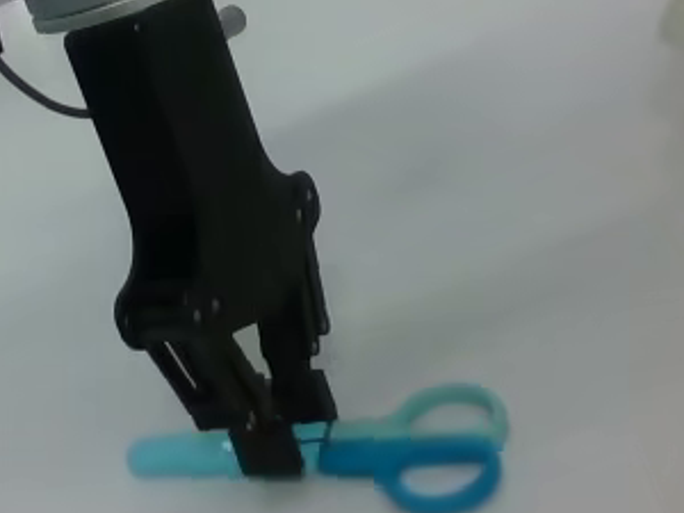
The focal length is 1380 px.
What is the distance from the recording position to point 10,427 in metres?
0.482

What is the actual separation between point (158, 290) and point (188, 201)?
0.026 meters

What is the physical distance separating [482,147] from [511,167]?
22 millimetres

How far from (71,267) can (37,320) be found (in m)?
0.034

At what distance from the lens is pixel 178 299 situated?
0.370 meters

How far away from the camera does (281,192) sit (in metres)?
0.393

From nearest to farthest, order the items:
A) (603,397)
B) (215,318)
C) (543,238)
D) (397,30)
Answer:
(215,318), (603,397), (543,238), (397,30)

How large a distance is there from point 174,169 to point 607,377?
155 mm

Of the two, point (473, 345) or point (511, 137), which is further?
point (511, 137)

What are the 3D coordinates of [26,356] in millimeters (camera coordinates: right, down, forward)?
(-119, 38, 514)

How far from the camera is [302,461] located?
42.6 cm

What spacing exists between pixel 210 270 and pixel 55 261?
0.211 m

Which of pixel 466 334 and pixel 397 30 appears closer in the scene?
pixel 466 334

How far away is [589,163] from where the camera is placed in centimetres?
53.2

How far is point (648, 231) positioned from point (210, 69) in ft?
0.627

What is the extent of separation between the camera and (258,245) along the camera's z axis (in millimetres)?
384

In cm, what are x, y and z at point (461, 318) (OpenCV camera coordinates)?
(4.0, 2.1, 47.3)

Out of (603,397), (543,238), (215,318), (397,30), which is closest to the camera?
(215,318)

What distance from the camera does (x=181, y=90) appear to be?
0.359 meters

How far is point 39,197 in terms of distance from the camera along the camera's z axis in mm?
616

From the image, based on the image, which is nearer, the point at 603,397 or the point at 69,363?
the point at 603,397

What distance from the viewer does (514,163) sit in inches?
21.44

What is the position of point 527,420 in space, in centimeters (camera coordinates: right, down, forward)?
(5.6, 4.9, 42.5)
